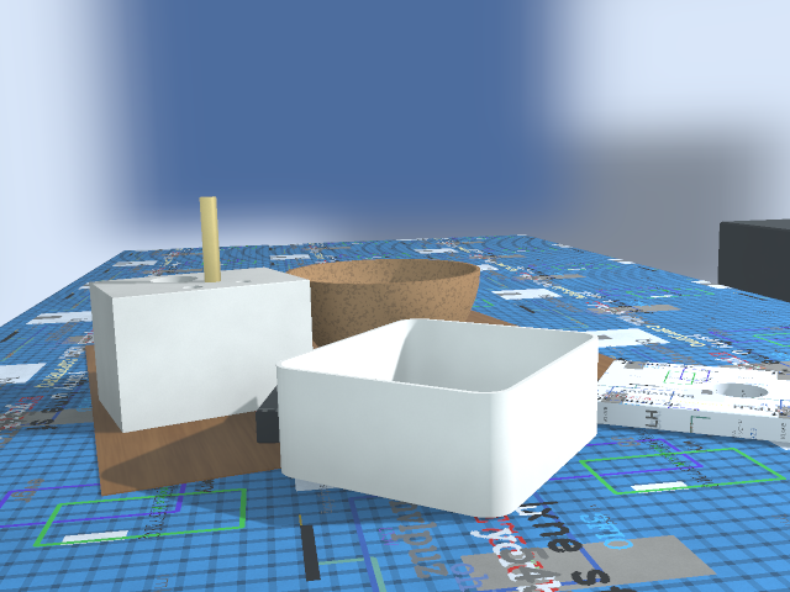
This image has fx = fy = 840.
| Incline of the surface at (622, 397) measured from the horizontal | 1 degree |
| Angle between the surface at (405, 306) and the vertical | 14 degrees |
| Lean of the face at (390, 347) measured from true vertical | 0 degrees |
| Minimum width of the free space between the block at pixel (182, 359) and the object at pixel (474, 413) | 2.2 in |
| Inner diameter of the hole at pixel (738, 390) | 1.2 in |
